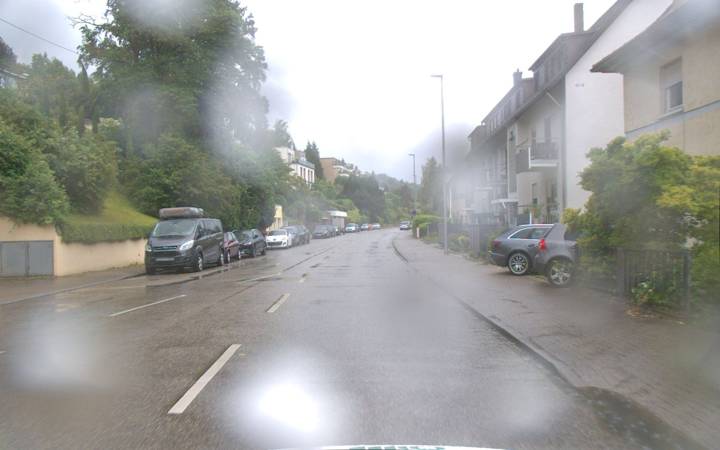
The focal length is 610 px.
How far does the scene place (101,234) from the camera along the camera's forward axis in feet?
75.1

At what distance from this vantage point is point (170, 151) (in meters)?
33.7

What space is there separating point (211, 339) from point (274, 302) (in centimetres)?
466

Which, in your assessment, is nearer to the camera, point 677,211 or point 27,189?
point 677,211

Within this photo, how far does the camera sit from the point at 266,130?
236 ft

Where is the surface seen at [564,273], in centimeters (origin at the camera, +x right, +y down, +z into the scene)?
(388, 96, 1185)

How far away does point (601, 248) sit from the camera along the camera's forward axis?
11.5m

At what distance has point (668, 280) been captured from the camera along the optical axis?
9266mm

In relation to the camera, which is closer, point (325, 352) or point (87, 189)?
point (325, 352)

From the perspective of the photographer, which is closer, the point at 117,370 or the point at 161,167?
the point at 117,370

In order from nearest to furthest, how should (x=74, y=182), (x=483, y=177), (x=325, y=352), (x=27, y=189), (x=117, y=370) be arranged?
(x=117, y=370), (x=325, y=352), (x=27, y=189), (x=74, y=182), (x=483, y=177)

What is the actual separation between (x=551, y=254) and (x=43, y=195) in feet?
52.2

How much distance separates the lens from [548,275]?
14090 millimetres

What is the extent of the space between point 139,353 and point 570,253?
9734 millimetres

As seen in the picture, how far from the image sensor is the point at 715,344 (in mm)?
7623

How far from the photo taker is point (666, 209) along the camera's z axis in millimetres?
10150

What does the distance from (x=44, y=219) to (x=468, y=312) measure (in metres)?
14.4

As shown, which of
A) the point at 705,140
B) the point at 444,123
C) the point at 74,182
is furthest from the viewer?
the point at 444,123

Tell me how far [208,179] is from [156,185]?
3073mm

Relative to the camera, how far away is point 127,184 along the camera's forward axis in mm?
37865

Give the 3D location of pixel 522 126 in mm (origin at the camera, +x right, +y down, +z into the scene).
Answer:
(8480, -4873, 32708)

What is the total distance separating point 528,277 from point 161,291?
12.6 meters

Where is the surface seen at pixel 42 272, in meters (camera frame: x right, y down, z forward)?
(-10.54, 1.59, 19.70)
